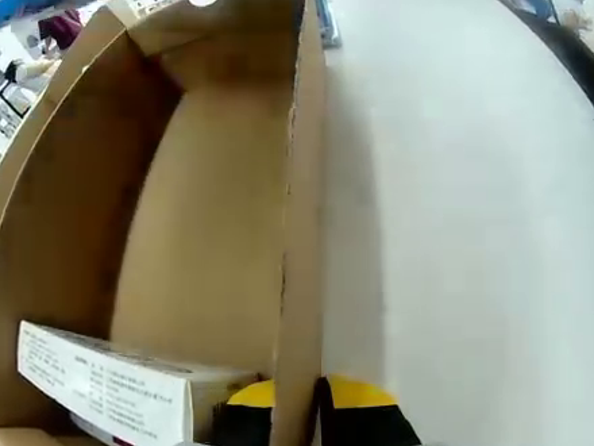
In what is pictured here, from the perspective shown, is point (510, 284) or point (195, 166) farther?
point (195, 166)

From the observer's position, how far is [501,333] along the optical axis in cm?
10.7

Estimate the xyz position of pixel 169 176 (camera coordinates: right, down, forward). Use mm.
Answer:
(-91, -35, 188)

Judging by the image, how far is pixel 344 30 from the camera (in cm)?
24.6

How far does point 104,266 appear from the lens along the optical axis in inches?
6.30

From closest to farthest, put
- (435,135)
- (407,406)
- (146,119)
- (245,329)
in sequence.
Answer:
(407,406) → (245,329) → (435,135) → (146,119)

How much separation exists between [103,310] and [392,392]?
17.9cm

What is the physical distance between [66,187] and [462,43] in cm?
35.7

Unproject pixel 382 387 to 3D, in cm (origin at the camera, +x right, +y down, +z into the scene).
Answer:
(3.9, 7.4, 11.0)

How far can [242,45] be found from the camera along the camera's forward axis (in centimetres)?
18.7

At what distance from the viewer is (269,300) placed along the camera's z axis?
136 millimetres

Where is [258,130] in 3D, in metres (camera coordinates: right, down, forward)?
(-0.027, -0.064, 0.190)

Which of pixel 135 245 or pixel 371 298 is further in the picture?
pixel 135 245

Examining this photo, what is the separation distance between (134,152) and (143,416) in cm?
18.8

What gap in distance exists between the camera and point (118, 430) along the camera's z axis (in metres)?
0.060

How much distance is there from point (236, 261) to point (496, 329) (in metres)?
0.140

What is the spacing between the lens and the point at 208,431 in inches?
2.64

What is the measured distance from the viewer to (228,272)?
0.147m

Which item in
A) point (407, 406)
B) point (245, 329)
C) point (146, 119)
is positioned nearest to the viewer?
point (407, 406)

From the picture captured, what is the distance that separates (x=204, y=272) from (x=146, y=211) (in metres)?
0.071

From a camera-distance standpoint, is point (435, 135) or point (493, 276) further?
point (435, 135)

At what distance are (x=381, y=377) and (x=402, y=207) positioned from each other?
0.088 meters

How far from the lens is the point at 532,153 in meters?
0.146
